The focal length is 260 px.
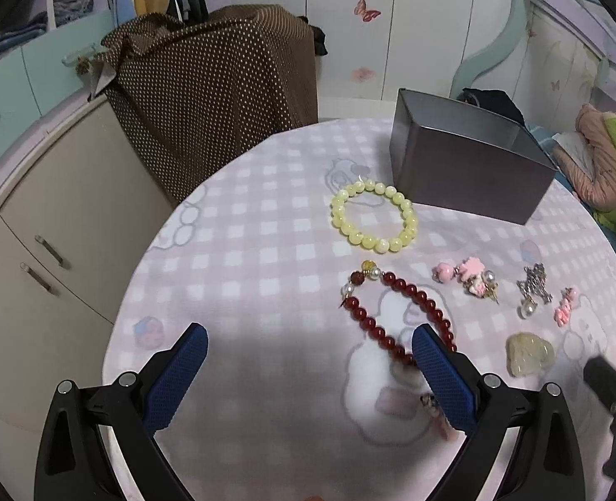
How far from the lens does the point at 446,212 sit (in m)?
0.19

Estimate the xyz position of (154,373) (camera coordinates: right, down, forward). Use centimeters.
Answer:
(-5.2, 4.2, 6.8)

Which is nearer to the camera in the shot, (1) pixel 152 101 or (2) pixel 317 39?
(1) pixel 152 101

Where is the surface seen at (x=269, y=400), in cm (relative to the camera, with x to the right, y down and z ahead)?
(-2.0, 7.5, 11.2)

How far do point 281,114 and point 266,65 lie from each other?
0.12 m

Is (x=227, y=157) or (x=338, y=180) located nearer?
(x=338, y=180)

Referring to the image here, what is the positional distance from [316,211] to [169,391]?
153 mm

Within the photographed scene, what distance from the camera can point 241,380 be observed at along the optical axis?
0.389 ft

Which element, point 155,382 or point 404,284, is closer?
point 155,382

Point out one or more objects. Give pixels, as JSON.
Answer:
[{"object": "dark red bead bracelet", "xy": [397, 315]}]

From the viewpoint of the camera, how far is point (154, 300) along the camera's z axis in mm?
147

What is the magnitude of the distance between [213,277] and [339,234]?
0.09m

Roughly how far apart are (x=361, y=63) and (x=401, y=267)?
4.128 feet

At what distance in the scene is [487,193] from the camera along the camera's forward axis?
0.17 metres

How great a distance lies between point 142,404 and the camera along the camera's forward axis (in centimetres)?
5.6

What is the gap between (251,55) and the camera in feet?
1.33

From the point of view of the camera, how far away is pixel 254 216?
18.9cm

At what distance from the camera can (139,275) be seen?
0.522ft
